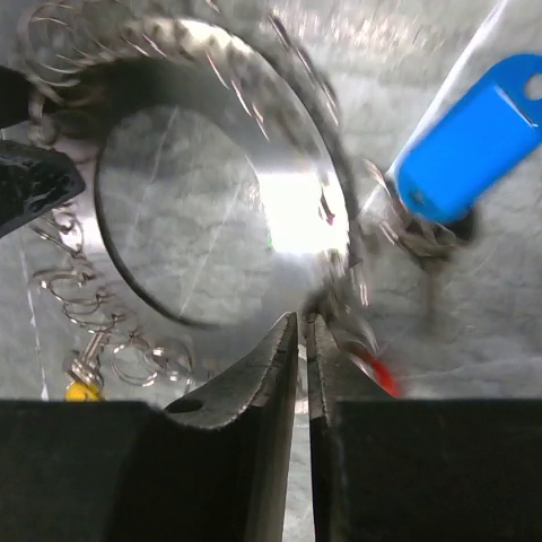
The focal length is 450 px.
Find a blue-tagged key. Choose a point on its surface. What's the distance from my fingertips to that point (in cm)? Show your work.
Where the fingertips would meet: at (300, 324), depth ≈ 14.9 cm
Blue-tagged key: at (500, 121), depth ≈ 11.0 cm
Forward = object depth − fingertip depth = 11.0 − 14.9 = -3.9 cm
Right of the fingertips ≈ 5.1 cm
Down from the fingertips ≈ -5.5 cm
Straight-line distance = √(forward² + right² + down²) = √((-3.9)² + 5.1² + (-5.5)²) = 8.5 cm
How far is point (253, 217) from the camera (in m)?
0.156
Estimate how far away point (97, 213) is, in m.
0.188
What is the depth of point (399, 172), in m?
0.126
